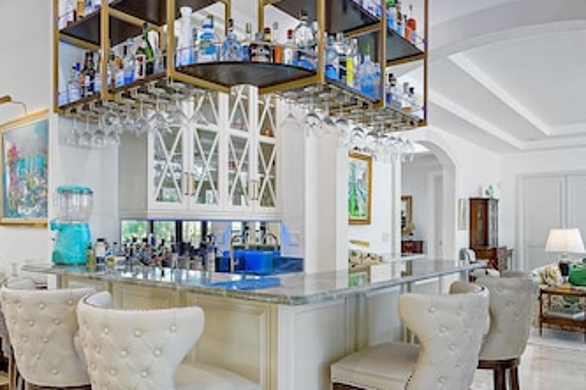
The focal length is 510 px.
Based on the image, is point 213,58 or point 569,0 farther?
point 569,0

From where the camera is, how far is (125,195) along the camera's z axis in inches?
137

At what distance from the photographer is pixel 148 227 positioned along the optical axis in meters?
3.86

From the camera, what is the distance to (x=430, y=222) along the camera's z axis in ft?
36.8

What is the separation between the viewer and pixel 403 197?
11.5 m

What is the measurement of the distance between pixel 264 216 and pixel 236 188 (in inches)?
17.0

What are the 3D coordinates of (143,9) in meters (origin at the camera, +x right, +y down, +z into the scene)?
(-0.79, -0.96, 2.71)

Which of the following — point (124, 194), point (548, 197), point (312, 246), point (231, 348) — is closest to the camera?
point (231, 348)

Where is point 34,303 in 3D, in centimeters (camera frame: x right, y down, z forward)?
(-102, 43, 191)

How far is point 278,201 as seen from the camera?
4681 millimetres

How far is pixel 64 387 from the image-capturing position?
196 cm

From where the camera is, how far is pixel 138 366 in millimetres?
1512

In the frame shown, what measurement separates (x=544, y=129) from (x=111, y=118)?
785 centimetres

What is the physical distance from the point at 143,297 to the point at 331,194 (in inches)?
83.5

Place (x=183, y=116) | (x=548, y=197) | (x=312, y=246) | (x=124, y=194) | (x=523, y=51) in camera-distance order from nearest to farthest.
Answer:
(x=183, y=116) < (x=124, y=194) < (x=312, y=246) < (x=523, y=51) < (x=548, y=197)

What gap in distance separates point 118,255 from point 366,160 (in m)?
3.98

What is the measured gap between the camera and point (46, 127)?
3.23 m

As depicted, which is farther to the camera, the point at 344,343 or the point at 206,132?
the point at 206,132

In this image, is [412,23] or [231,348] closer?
[231,348]

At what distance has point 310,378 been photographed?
211cm

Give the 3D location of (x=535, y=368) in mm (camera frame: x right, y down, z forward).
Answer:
(2081, 1508, 4390)

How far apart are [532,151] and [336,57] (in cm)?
835

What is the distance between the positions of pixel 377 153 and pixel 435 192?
7.96 m
